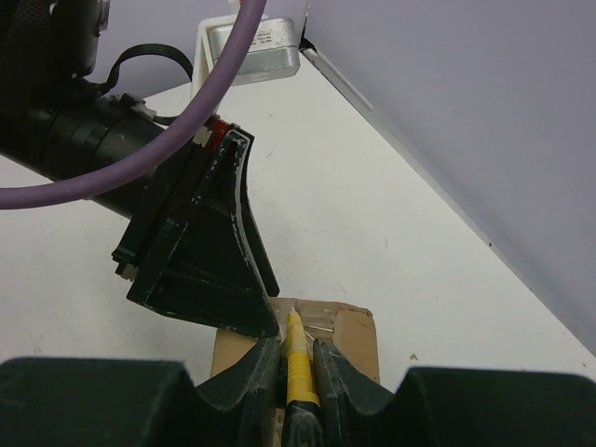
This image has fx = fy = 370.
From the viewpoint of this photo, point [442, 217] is 53.0 cm away.
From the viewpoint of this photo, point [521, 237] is 52.1 cm away.
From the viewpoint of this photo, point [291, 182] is 52.0 cm away.
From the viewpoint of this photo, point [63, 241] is 43.5 cm away.
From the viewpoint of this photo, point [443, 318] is 46.0 cm away.
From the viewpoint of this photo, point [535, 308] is 48.1 cm away.
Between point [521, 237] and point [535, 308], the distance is 10.1 cm.
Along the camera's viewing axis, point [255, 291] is 18.8 cm out.
